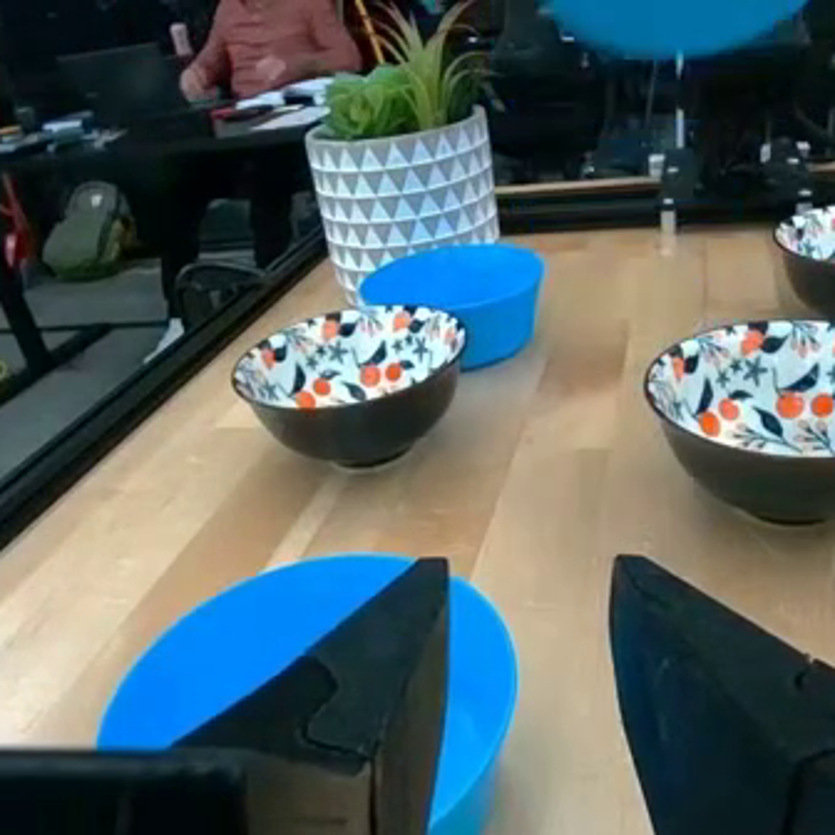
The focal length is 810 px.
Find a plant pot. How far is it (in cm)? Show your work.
Pixel: (401, 185)
Edge pixels: (324, 217), (494, 193)
Apparent span = √((494 − 324)² + (217 − 193)²) = 172 px
Actual span ≈ 12.4 cm
Depth = focal length × actual span ÷ apparent span = 810 × 12.4 ÷ 172 = 58.4 cm
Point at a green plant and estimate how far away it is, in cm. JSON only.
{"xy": [418, 90], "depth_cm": 54.2}
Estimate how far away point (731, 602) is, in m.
0.301
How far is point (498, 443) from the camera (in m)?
0.430
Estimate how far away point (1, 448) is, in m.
2.205
